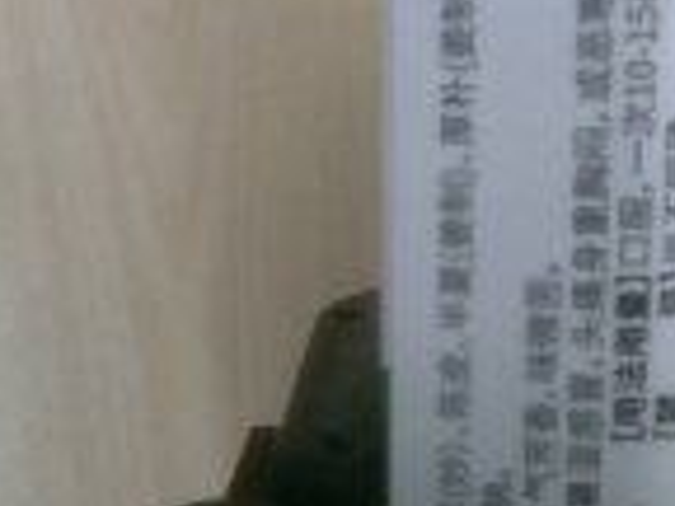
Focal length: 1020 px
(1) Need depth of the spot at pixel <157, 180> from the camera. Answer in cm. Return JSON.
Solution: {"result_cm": 22.6}
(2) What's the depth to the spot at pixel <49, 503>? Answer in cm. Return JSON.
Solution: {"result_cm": 23.2}
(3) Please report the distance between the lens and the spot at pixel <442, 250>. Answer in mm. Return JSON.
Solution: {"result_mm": 68}
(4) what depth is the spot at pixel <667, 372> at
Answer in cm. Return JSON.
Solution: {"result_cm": 6.7}
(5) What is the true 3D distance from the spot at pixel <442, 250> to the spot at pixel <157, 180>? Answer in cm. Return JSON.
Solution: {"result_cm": 16.5}
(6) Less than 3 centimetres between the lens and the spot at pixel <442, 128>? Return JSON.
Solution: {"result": false}
